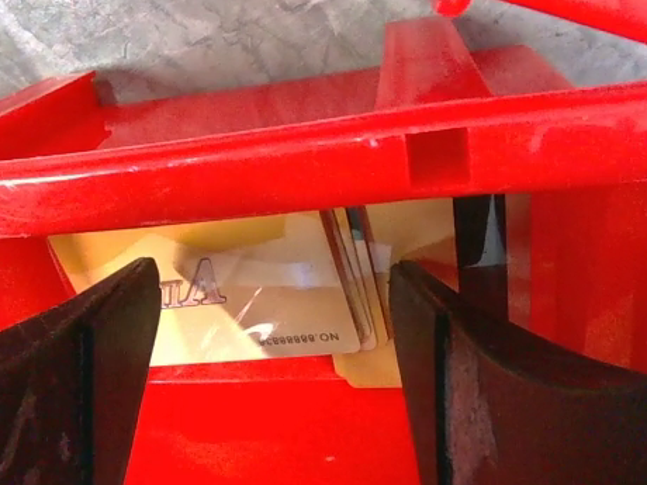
Q1. Identify the one closer to the camera: the point at (547, 253) or the point at (297, 482).
[a] the point at (547, 253) [b] the point at (297, 482)
A1. a

Q2. For this image, determine the depth of the point at (34, 263).
[a] 156 mm [b] 222 mm
A2. a

Q3. How far back from the lens is the point at (113, 428)?
[a] 201 mm [b] 103 mm
A3. b

Q4. How far does the point at (189, 115) lie from the point of view of this shot?
[a] 603 mm [b] 282 mm [c] 62 mm [d] 132 mm
A4. d

